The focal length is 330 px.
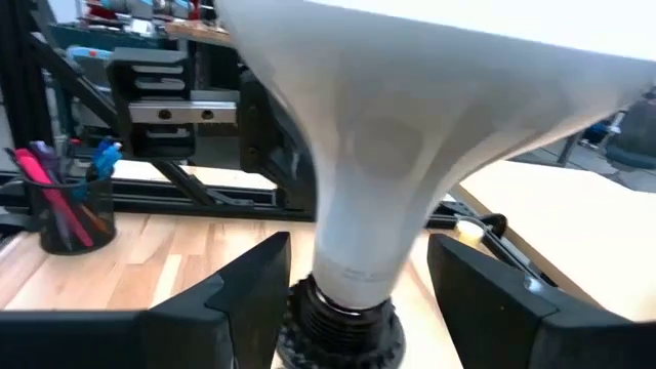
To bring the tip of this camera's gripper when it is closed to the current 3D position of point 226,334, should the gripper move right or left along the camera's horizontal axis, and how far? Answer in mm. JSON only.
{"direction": "left", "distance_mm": 28}

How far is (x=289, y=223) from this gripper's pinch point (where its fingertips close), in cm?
44.5

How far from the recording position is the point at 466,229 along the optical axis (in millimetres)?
581

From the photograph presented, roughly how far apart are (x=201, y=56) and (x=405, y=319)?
2400 mm

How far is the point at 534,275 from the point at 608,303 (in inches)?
4.34

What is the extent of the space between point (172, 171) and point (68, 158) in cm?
12.1

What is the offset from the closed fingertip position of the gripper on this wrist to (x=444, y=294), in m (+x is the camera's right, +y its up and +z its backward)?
(0.021, -0.012, 0.016)

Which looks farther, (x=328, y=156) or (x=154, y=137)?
(x=154, y=137)

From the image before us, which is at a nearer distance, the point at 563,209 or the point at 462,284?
the point at 462,284

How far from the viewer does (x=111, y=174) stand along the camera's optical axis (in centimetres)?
40.0

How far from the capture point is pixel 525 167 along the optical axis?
1.072 m

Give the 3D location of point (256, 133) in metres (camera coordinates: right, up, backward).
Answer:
(-0.042, 0.030, -0.190)

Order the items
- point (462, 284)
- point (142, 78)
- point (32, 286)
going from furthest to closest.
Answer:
1. point (32, 286)
2. point (142, 78)
3. point (462, 284)

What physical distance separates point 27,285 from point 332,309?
1.326 feet

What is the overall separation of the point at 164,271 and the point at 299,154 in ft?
1.053

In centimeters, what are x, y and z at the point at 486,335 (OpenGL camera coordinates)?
(3.5, -3.3, -7.4)

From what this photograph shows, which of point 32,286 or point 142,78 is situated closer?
point 142,78

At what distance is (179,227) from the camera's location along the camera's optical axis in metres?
0.483

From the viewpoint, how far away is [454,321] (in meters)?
0.087

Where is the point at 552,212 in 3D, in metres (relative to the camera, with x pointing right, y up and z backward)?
(0.521, -0.061, -0.767)

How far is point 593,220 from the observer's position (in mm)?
776

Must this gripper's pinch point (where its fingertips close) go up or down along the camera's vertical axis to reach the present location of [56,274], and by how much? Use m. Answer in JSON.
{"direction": "down", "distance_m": 0.079}

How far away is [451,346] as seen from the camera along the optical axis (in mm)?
378

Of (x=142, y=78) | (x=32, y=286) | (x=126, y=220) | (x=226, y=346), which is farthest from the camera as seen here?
(x=126, y=220)

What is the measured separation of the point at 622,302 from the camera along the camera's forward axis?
1.634ft

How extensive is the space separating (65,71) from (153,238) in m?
0.229

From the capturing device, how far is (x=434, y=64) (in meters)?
0.061
